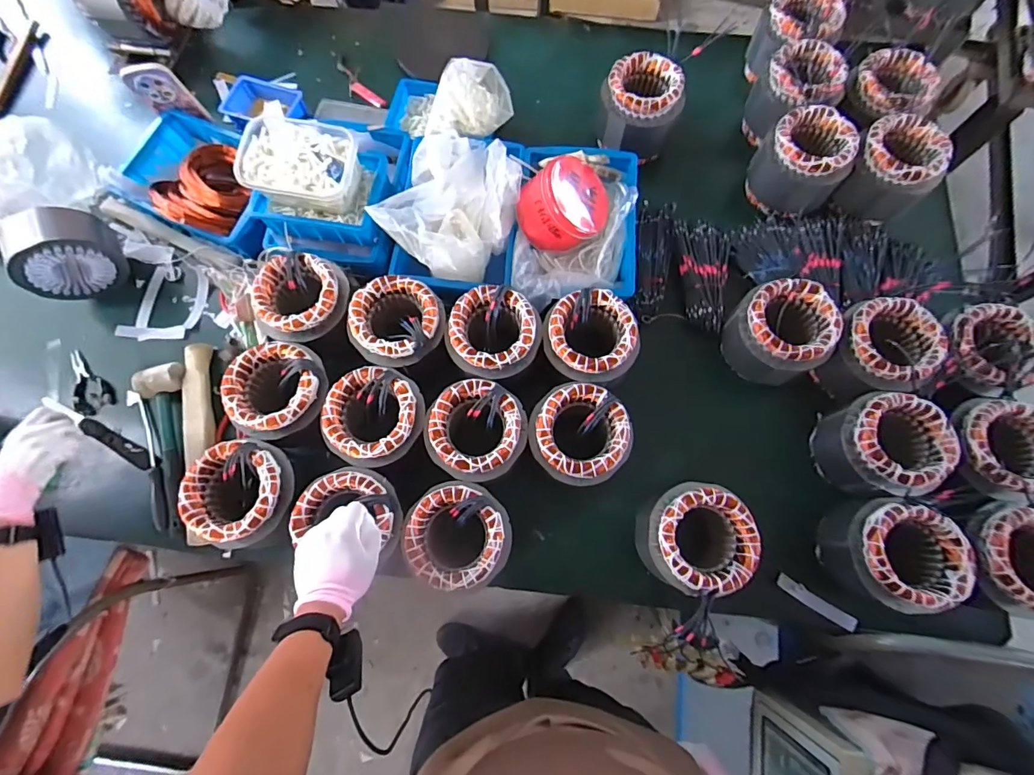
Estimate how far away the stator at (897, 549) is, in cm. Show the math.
Edge pixels: (820, 522), (976, 584)
Actual size ~ 23.7 cm
Size in the image = sqrt((976 - 820)**2 + (584 - 522)**2) = 168 px
Focal length ~ 460 px
Depth = focal length * actual size / size in the image = 460 * 23.7 / 168 = 64.9 cm
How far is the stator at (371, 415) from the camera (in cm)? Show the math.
Edge pixels: (320, 415), (425, 415)
Actual size ~ 15.3 cm
Size in the image = 425 - 320 = 105 px
Depth = focal length * actual size / size in the image = 460 * 15.3 / 105 = 67.0 cm
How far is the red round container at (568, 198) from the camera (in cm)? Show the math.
Edge pixels: (562, 154), (562, 252)
Actual size ~ 16.6 cm
Size in the image = 252 - 154 = 98 px
Depth = focal length * actual size / size in the image = 460 * 16.6 / 98 = 77.9 cm
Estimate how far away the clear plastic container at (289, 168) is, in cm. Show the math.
Edge pixels: (239, 144), (361, 180)
Actual size ~ 19.9 cm
Size in the image = sqrt((361 - 239)**2 + (180 - 144)**2) = 127 px
Depth = focal length * actual size / size in the image = 460 * 19.9 / 127 = 72.1 cm
